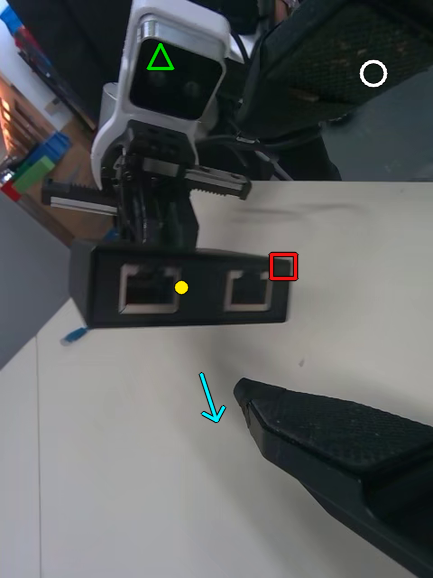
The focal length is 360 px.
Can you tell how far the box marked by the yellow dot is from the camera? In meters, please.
Looks like 0.096 meters.

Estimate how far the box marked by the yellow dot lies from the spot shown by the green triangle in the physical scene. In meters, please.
About 0.110 meters, straight-line.

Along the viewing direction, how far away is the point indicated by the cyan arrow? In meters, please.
I'd say 0.238 meters.

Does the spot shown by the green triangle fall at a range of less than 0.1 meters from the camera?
No

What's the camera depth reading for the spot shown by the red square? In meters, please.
It's about 0.110 meters away.

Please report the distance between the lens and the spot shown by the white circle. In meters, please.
The camera is 0.069 meters from the spot shown by the white circle.

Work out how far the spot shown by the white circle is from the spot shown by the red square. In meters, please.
roughly 0.055 meters

